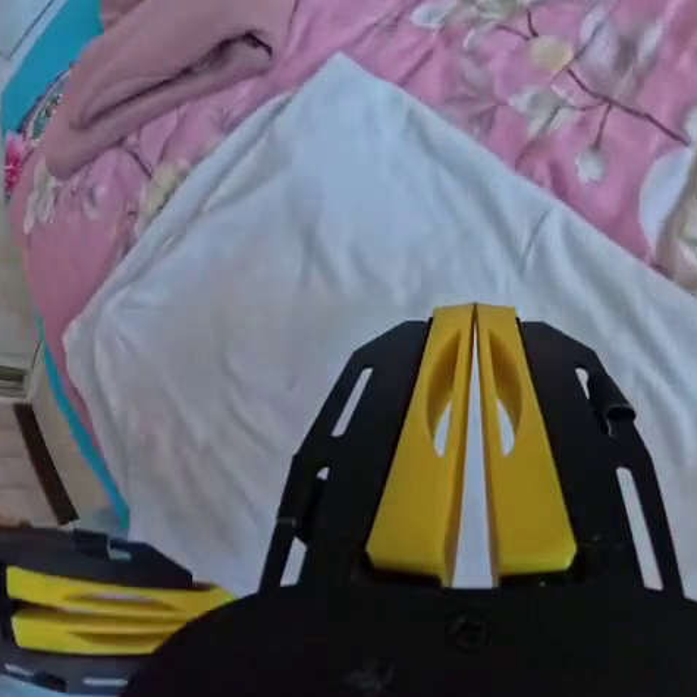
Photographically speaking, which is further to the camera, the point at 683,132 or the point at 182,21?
the point at 182,21

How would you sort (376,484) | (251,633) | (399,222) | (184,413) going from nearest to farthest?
(251,633) → (376,484) → (399,222) → (184,413)

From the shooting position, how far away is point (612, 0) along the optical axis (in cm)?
16.7

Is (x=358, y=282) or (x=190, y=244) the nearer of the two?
(x=358, y=282)

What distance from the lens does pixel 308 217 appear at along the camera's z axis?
231mm

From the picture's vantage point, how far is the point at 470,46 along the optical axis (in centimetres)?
20.8

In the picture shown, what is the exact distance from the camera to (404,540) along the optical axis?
0.064 meters

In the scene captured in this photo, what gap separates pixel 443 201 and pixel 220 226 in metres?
0.141

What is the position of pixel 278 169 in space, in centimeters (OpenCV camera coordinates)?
(-4.8, -10.8, 24.3)

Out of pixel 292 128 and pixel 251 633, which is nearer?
pixel 251 633

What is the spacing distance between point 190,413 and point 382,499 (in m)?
0.203

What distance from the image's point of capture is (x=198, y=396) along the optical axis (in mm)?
244

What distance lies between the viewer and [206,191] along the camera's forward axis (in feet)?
0.876

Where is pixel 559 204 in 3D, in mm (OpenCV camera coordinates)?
(101, -71, 175)

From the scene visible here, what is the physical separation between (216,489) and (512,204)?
0.742 feet

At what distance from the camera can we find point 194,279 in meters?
0.256

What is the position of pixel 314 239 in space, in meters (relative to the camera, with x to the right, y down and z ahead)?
(-0.020, -0.059, 0.227)

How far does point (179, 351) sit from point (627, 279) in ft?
0.831

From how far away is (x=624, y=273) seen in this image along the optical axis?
15.7cm

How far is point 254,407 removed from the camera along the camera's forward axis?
226 millimetres

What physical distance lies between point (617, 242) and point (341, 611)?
0.625 ft

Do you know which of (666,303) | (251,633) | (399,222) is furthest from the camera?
(399,222)

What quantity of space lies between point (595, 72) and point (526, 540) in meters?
0.249
